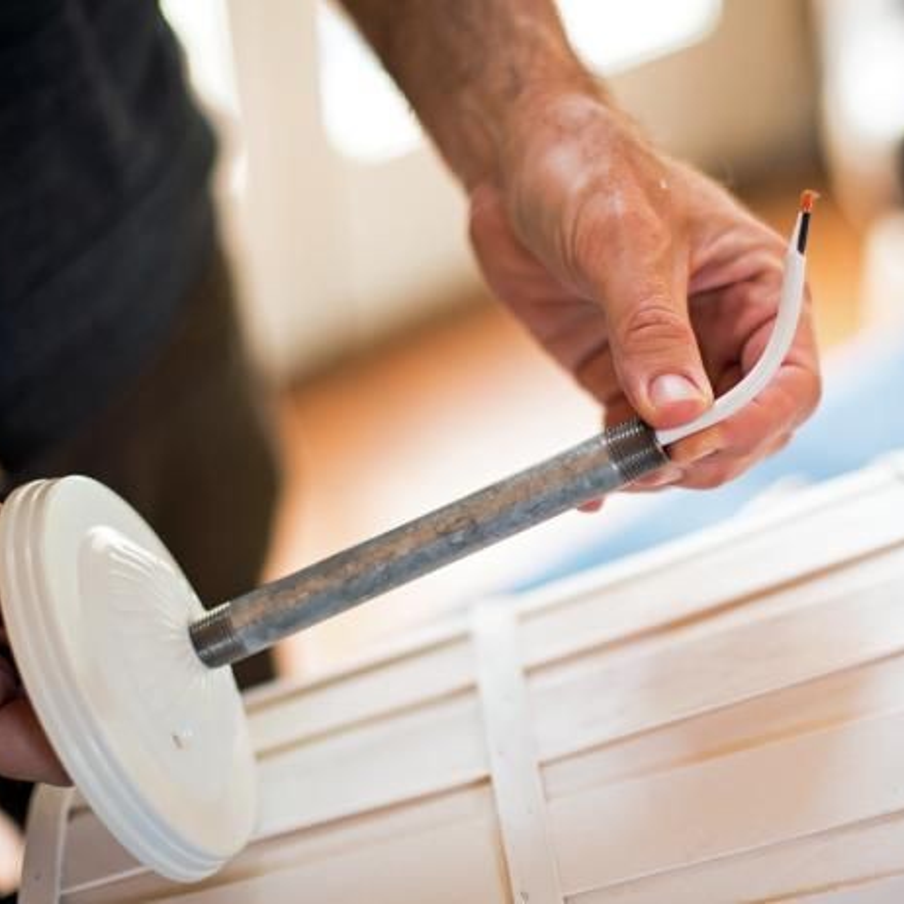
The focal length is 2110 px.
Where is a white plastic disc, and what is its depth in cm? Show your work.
Location: (126, 678)
Edge pixels: (36, 482), (212, 869)
Size in the image = √((212 - 36)² + (869 - 482)²) = 425 px
Physical size ≈ 12.3 cm
Depth = focal length · physical size / size in the image = 2110 · 12.3 / 425 = 61.1 cm
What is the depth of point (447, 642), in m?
0.729
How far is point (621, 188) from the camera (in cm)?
67.9
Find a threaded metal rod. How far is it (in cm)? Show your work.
Location: (425, 542)
Edge pixels: (194, 648), (656, 441)
Size in the image = √((656 - 194)² + (648 - 441)²) = 506 px
Physical size ≈ 15.0 cm
Depth = focal length · physical size / size in the image = 2110 · 15.0 / 506 = 62.5 cm
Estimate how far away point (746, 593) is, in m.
0.703
